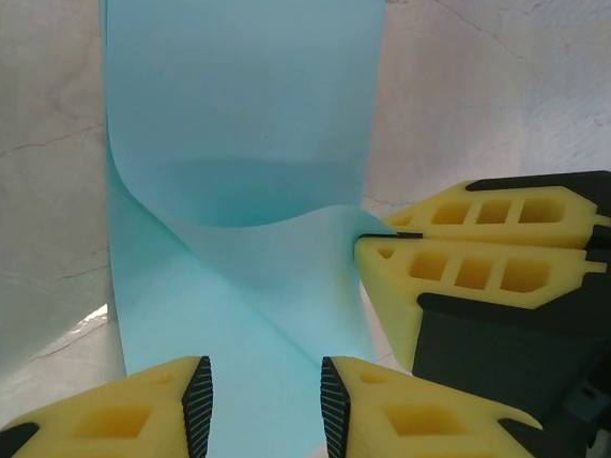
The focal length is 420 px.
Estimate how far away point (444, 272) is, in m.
0.111
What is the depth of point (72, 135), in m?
0.097
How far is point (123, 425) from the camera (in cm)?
7.1
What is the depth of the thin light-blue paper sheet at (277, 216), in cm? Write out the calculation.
True size ~ 7.9 cm
Edge pixels: (109, 217), (372, 216)
Apparent size = sqrt((372 - 109)**2 + (217 - 216)**2) = 263 px
Depth = focal length * true size / apparent size = 420 * 7.9 / 263 = 12.6 cm
